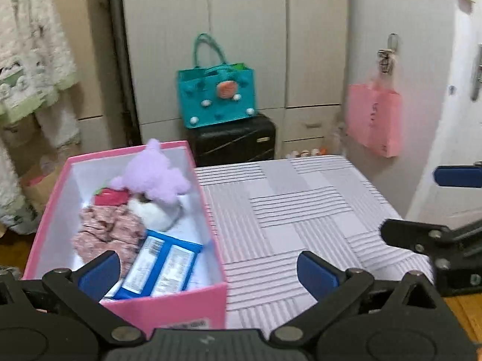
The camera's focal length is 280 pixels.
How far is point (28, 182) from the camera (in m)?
1.023
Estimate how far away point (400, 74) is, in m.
0.825
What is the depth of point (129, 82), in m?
1.048
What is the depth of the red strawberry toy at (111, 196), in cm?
42.0
